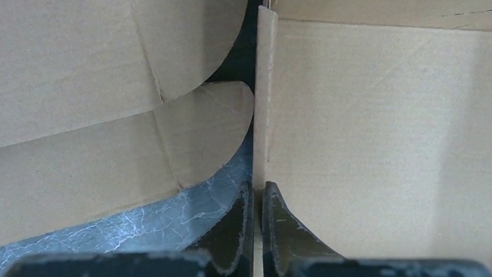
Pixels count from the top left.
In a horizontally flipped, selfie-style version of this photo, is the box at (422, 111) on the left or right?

left

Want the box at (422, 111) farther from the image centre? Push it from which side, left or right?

left

